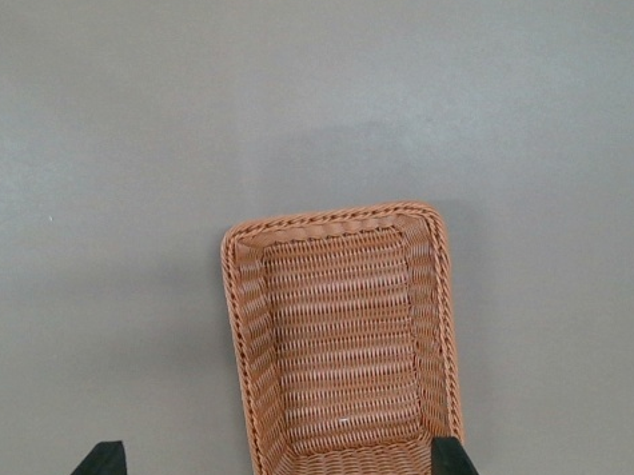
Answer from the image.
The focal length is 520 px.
(1) Give me the depth of the spot at (x=573, y=48).
1) 58.2cm
2) 31.1cm
Solution: 1) 58.2cm
(2) Does the spot at (x=300, y=46) sit beyond the 36cm mark from the camera?
1) No
2) Yes
Solution: 2) Yes
(3) Camera distance of the spot at (x=184, y=183)?
1) 61.7cm
2) 16.5cm
3) 31.9cm
Solution: 1) 61.7cm
(4) please estimate depth for the spot at (x=358, y=446)
1) 33.1cm
2) 124.0cm
3) 64.1cm
Solution: 3) 64.1cm
(5) How much distance separates the camera from the spot at (x=95, y=175)?
1) 96.4cm
2) 62.0cm
Solution: 2) 62.0cm
(6) Is the spot at (x=130, y=439) less than 90cm out from the lens?
1) No
2) Yes
Solution: 2) Yes
(7) How far from the camera would you say the spot at (x=502, y=115) is?
1) 160.9cm
2) 59.3cm
3) 97.7cm
Solution: 2) 59.3cm
